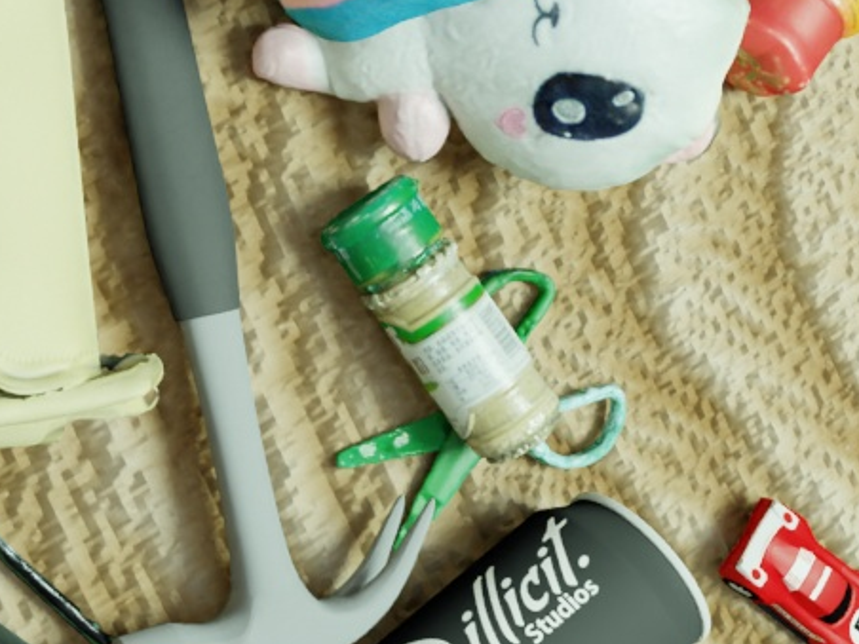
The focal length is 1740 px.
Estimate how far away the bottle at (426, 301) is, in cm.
64.6
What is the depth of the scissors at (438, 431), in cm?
67.7
